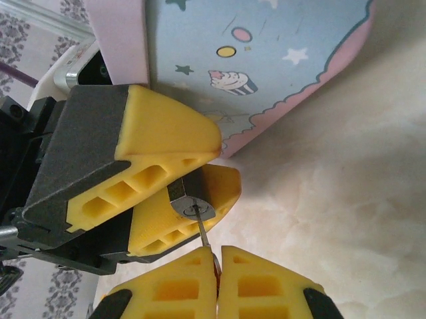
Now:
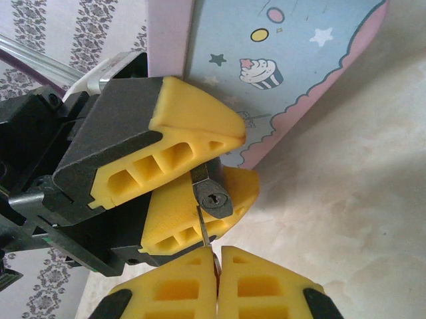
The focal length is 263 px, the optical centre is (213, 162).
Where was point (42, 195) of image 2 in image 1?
moved
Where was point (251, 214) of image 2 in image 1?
[257, 199]
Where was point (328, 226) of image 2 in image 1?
[351, 232]
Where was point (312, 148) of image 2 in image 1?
[335, 127]
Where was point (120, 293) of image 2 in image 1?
on the gripper
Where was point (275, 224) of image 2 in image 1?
[286, 216]
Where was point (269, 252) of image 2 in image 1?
[279, 248]
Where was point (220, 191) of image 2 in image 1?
moved
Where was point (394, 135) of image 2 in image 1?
out of view
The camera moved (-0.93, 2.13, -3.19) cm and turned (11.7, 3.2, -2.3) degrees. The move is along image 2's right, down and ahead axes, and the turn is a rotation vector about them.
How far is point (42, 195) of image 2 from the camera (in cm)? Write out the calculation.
Match in image 1: it moved, so can't triangulate
Depth ≈ 8.4 cm
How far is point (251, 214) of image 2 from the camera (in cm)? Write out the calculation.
Match in image 1: (257, 199)
Lens distortion: small
Without the rotation = (257, 199) rotated by (-11.7, -3.2, 2.3) degrees = (241, 257)
Parallax in y = 257 − 214 = 43 px
Pixels from centre = 257 − 162 = 95 px
Depth = (focal length × move down − pixels from centre × move ahead) / parallax = (263 × 2.13 − 95 × (-3.19)) / 43 = (560.19 − (-303.05)) / 43 = 863.24 / 43 = 20.1 cm
